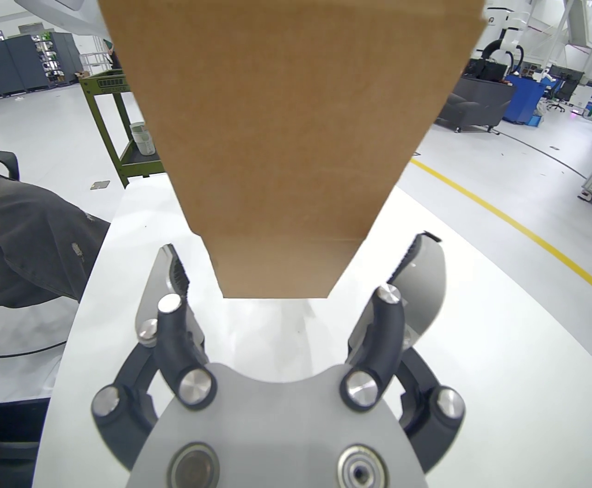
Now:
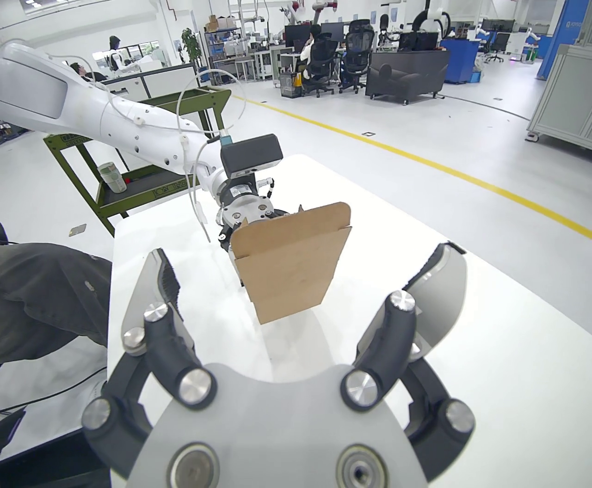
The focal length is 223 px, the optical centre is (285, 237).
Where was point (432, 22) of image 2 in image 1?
[503, 54]
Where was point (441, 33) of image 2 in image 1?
[509, 67]
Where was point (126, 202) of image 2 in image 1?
[150, 165]
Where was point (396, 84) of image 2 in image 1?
[452, 109]
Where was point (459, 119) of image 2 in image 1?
[511, 159]
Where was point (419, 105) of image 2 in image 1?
[471, 135]
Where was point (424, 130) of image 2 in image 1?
[473, 162]
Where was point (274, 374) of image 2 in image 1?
hidden
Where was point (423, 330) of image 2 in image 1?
on the gripper
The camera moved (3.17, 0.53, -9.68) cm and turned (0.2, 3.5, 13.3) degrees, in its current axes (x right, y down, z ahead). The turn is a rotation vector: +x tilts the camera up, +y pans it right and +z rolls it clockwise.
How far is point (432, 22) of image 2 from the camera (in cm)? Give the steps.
Same point in image 1: (503, 54)
Lens distortion: too large to triangulate
Depth by eye: about 268.7 cm
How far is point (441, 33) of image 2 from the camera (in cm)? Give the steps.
Same point in image 1: (509, 67)
Lens distortion: too large to triangulate
Depth by eye: about 282.4 cm
